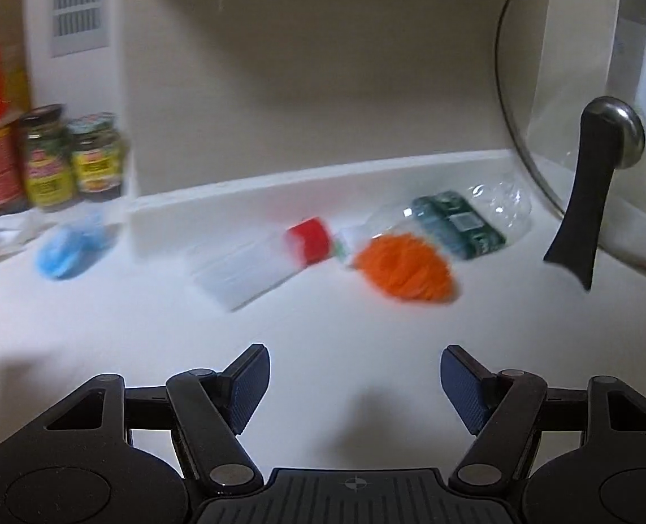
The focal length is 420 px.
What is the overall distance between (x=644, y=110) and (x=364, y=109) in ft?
0.992

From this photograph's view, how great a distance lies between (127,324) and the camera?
297 millimetres

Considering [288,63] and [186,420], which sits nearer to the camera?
[186,420]

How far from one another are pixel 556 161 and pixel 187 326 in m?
0.427

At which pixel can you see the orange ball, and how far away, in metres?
(407, 271), 0.310 metres

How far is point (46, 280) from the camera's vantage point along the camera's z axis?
33.5 centimetres

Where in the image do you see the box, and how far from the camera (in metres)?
[243,271], 0.354 metres

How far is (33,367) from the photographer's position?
9.92 inches

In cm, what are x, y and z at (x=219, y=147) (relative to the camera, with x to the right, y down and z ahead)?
(-8.9, -9.7, 34.6)

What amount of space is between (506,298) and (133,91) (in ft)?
1.132

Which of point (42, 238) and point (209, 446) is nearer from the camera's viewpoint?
point (209, 446)

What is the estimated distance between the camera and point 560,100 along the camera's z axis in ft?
1.361

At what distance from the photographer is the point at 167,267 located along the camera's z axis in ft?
1.160

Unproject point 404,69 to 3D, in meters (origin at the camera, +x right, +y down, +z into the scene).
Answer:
(0.076, -0.184, 0.370)

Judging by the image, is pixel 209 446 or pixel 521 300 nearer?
pixel 209 446

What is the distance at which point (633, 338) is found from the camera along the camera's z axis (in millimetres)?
281

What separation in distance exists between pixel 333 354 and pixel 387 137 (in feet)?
0.758

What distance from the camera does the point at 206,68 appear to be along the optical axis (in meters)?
0.305

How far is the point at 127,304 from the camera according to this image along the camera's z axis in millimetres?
315
